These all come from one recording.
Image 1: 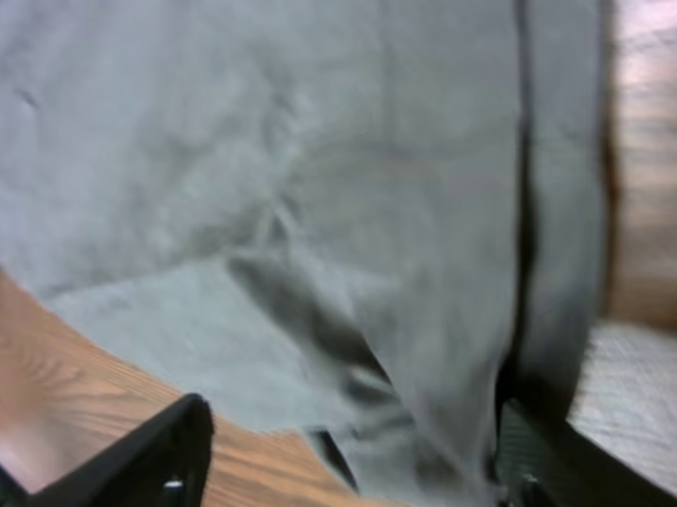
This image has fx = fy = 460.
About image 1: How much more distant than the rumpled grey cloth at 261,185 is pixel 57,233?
12.0 cm.

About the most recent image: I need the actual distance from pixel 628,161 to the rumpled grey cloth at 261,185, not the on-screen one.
11.6 cm.

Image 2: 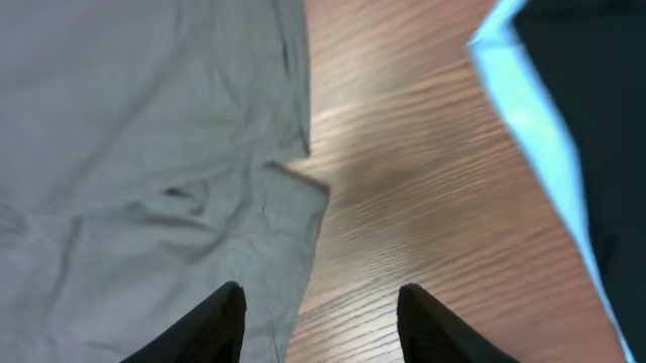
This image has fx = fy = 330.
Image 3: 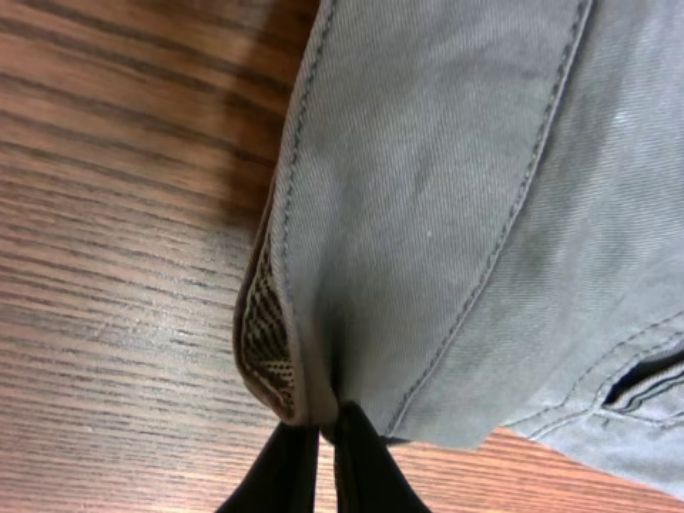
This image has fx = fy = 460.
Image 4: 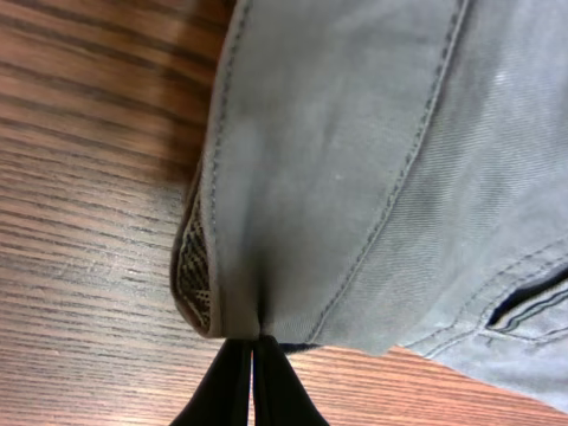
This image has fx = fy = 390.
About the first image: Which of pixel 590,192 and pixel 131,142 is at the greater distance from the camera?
Pixel 131,142.

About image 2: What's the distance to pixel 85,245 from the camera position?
33.3 cm.

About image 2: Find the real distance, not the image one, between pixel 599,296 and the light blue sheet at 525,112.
18.3 cm.

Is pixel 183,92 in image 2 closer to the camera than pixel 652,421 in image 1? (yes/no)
No.

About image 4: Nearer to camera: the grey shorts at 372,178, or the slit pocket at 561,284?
The grey shorts.

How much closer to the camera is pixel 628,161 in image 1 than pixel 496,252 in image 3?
2.1 cm.

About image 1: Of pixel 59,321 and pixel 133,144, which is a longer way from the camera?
Pixel 59,321.

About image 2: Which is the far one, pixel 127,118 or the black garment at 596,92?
Pixel 127,118.

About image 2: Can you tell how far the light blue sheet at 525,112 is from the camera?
27.5 cm.

